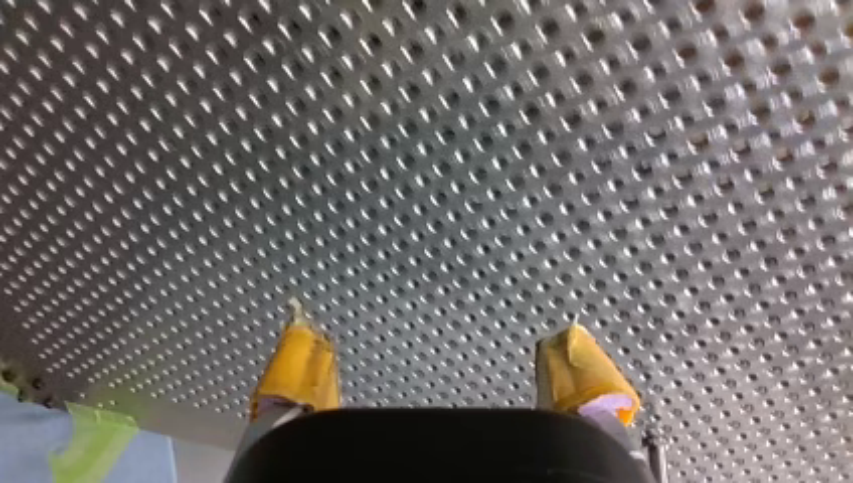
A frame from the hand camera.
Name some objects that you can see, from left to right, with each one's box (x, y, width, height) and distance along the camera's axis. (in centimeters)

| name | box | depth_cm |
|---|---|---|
| light blue sheet | [0, 392, 177, 91] | 64.0 |
| green tape strip | [48, 403, 91, 80] | 60.8 |

